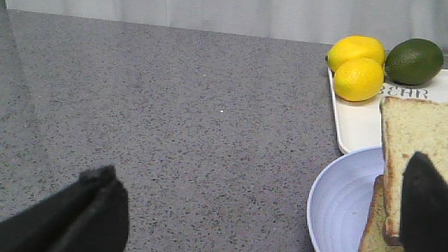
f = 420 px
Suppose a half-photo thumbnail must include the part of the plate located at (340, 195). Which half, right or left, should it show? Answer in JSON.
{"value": "right"}

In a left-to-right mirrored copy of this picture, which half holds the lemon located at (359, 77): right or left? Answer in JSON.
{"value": "left"}

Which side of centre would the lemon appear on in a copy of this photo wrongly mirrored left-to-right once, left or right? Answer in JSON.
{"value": "left"}

